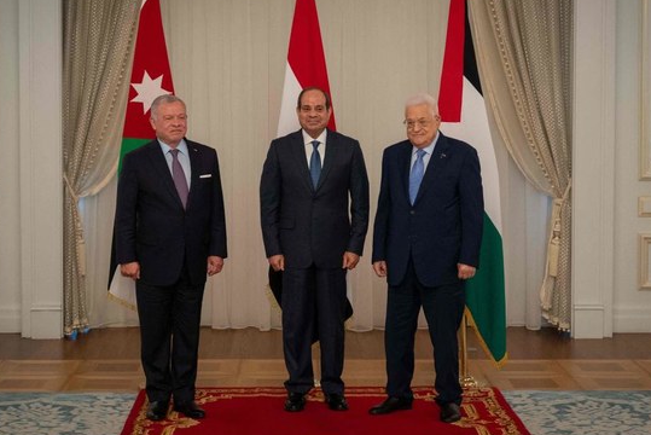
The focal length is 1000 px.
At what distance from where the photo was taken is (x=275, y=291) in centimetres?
496

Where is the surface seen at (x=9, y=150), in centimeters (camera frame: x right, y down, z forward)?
(-206, -44, 649)

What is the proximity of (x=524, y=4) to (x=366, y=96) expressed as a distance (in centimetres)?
117

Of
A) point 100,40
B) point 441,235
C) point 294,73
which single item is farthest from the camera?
point 100,40

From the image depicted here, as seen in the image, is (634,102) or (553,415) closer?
(553,415)

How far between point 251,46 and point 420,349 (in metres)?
2.26

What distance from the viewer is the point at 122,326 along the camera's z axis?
6735mm

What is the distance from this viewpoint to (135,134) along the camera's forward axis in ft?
17.0

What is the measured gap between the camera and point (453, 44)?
5198 millimetres

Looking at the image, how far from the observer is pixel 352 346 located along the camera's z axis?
6.23m

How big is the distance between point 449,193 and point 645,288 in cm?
271

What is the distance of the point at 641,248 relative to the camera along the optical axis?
657 centimetres

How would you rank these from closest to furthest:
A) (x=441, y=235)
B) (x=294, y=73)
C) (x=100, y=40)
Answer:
1. (x=441, y=235)
2. (x=294, y=73)
3. (x=100, y=40)

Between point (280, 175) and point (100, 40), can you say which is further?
point (100, 40)

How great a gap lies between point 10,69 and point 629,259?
4222 millimetres

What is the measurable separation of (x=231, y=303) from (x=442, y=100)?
2.33 metres

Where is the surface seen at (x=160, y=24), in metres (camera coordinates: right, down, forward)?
(-0.88, -1.03, 5.32)

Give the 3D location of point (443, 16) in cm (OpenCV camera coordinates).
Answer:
(78, -133, 658)

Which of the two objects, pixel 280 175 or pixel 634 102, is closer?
pixel 280 175

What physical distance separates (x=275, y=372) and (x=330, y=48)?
2.25m

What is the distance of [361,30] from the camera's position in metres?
6.59

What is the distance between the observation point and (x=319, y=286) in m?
4.64

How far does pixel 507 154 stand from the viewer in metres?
6.66
